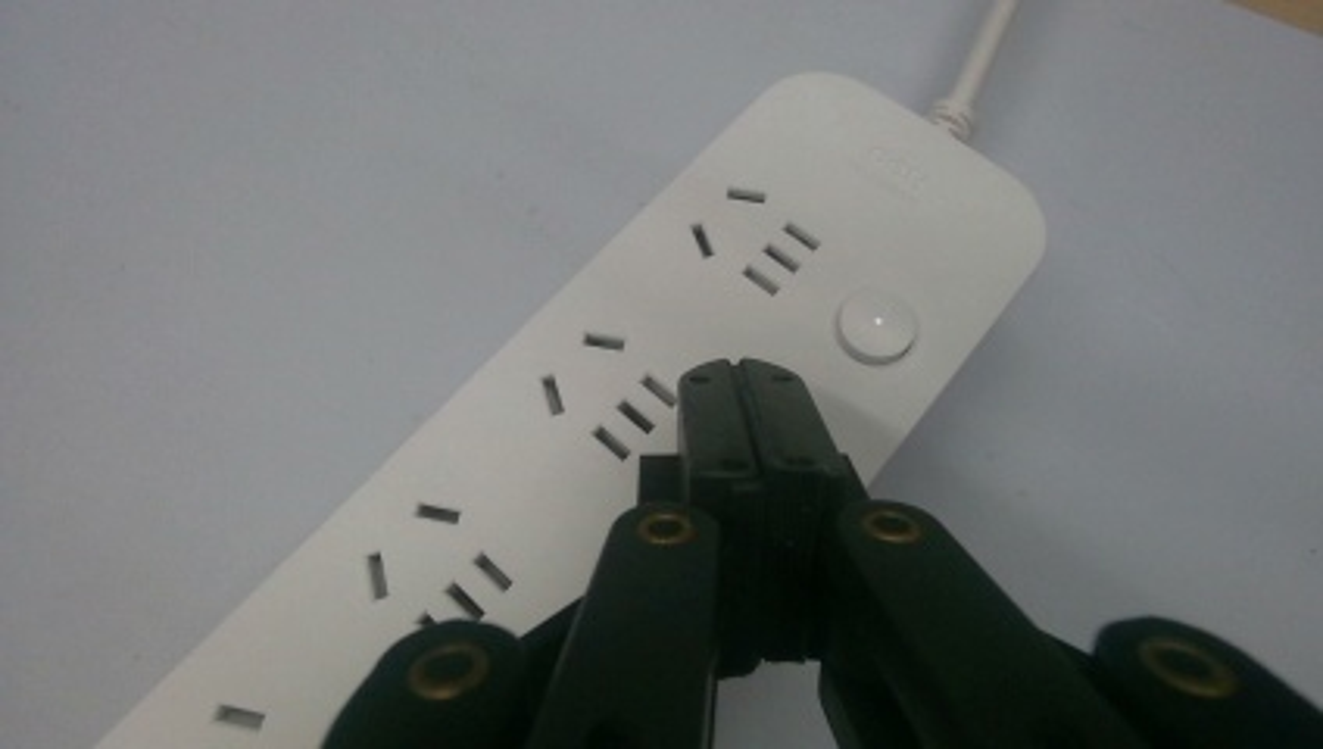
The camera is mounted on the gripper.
### For the round button at pixel (875, 326) to have a smaller x coordinate than the strip, which way must the x-axis increase across the image: right or left?
left

### Seen by the camera, which item is not farther right, the round button at pixel (875, 326) or the strip?
the strip

